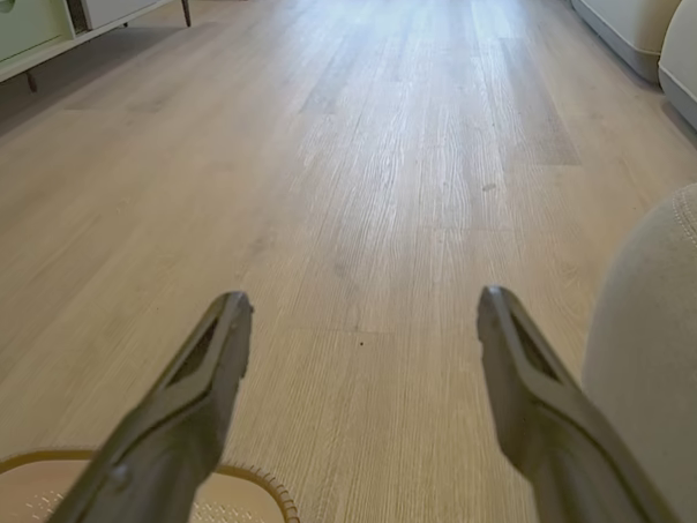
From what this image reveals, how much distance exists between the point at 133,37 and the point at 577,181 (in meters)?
2.154

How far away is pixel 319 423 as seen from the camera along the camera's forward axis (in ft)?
2.387

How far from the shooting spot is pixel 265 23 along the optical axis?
262.3cm

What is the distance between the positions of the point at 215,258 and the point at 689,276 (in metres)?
0.807

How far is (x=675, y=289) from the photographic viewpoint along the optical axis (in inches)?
15.94

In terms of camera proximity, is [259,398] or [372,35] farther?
[372,35]

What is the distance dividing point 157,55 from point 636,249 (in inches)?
85.81

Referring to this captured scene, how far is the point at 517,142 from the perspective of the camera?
1.386m

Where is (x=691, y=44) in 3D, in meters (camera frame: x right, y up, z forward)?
(0.816, 0.513, 1.291)

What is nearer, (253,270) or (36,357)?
(36,357)

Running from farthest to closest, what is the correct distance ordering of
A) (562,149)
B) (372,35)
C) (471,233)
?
(372,35) → (562,149) → (471,233)

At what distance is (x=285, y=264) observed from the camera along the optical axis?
1014mm

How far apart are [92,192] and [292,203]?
46.8 centimetres

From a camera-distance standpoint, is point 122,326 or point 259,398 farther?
point 122,326

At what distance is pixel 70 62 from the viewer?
7.306ft

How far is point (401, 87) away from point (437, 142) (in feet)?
1.496

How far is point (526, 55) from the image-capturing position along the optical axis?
6.564ft

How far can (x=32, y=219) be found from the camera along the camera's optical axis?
119.0cm

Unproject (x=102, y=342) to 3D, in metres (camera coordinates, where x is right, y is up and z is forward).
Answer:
(-0.369, -0.121, 0.875)

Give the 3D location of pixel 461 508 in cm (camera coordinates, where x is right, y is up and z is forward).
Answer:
(11.9, -26.0, 62.2)

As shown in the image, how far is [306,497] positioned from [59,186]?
100.8cm

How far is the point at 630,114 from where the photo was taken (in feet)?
4.910

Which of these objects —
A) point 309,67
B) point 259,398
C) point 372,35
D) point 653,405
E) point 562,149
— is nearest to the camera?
point 653,405
